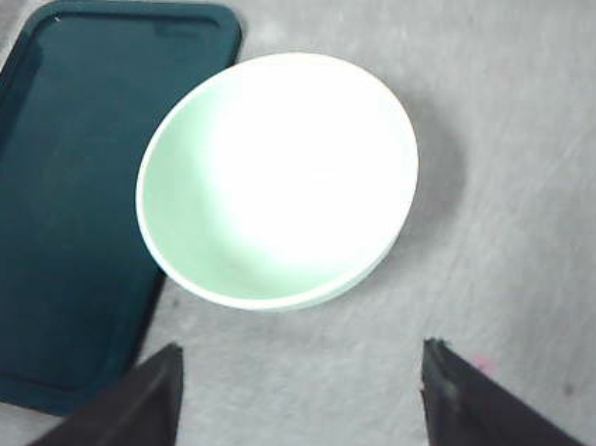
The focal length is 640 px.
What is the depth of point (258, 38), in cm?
41.2
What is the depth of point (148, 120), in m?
0.40
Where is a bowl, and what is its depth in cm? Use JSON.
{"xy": [276, 177], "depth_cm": 36.6}
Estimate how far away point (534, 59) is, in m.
0.36
